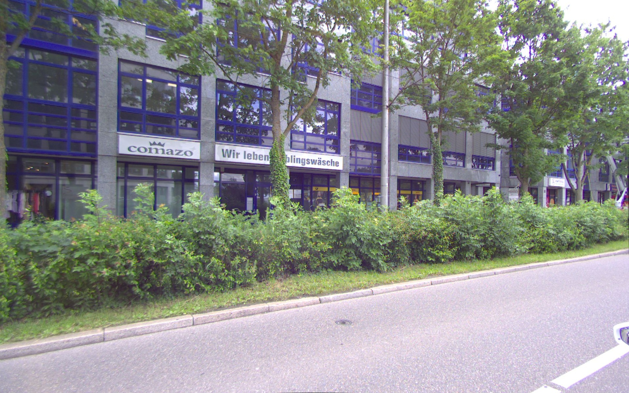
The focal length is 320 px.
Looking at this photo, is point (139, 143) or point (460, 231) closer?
point (460, 231)

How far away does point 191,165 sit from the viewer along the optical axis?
16.6m

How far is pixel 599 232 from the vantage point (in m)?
12.1

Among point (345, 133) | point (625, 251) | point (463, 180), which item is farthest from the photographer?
point (463, 180)

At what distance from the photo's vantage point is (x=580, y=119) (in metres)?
23.5

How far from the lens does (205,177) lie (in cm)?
1434

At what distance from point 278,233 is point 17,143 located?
11862mm

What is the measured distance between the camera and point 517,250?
814 cm

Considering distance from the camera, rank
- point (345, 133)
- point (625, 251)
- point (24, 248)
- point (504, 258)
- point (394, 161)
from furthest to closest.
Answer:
point (394, 161) → point (345, 133) → point (625, 251) → point (504, 258) → point (24, 248)

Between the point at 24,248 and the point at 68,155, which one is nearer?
the point at 24,248

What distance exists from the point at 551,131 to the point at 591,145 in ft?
21.0

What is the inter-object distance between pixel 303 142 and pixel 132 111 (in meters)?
7.85

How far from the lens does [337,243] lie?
670 centimetres

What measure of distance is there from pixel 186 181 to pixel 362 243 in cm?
1292

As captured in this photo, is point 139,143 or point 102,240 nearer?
point 102,240

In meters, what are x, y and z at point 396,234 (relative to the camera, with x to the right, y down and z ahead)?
(1.77, 0.76, 7.13)

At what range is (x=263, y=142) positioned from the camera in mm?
15848

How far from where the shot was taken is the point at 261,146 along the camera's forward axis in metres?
15.4

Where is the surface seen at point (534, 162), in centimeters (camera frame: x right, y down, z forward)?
(1280, -207, 1900)

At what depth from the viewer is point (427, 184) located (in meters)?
22.1

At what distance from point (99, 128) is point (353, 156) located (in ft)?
41.4

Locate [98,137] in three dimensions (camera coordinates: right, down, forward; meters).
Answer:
(-8.29, -2.26, 12.24)

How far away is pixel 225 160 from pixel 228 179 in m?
2.94
